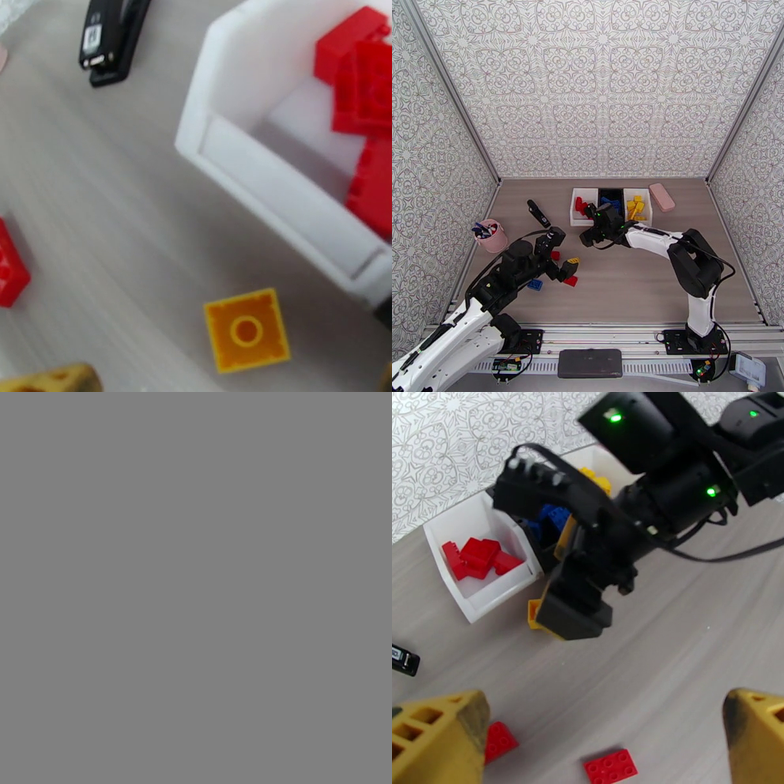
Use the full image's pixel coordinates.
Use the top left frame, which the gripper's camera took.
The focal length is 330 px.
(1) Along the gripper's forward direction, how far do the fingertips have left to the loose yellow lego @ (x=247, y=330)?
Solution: ~48 mm
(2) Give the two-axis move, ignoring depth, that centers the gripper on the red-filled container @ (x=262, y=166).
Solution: 6 mm to the right / 43 mm up
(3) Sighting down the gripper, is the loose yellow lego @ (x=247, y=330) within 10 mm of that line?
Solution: nope
